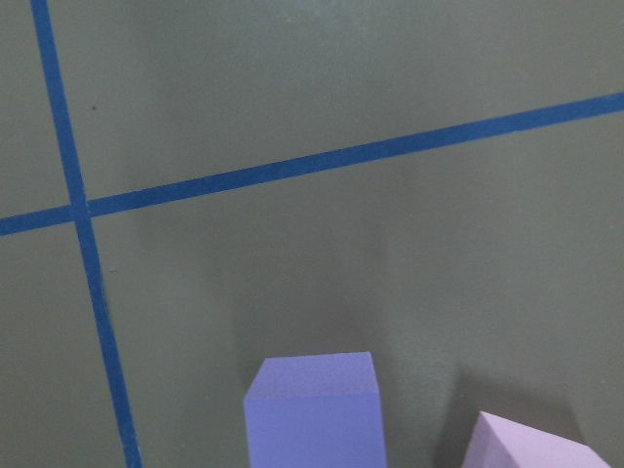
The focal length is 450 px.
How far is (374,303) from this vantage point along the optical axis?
0.243m

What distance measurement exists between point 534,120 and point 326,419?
0.185m

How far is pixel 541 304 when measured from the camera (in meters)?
0.238

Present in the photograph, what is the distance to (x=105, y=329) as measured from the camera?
0.253 m

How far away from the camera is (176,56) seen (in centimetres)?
24.8

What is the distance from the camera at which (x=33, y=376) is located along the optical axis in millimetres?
256

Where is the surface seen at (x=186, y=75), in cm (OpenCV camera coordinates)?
(-6.9, -8.6, 24.8)

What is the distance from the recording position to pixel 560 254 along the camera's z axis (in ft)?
0.778

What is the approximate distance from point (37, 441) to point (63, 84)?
0.669 ft

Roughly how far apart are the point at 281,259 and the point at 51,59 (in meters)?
0.172

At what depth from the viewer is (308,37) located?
0.798 feet

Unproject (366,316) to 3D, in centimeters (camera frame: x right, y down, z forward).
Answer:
(2.9, 4.6, 24.4)

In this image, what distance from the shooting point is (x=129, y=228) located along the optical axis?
251mm

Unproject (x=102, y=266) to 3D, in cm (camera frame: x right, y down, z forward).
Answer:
(-11.8, 1.9, 25.3)

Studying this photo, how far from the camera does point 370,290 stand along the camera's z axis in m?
0.243

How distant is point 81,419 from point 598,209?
306 millimetres

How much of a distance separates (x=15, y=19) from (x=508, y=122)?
280 mm

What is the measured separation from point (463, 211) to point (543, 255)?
0.048 metres
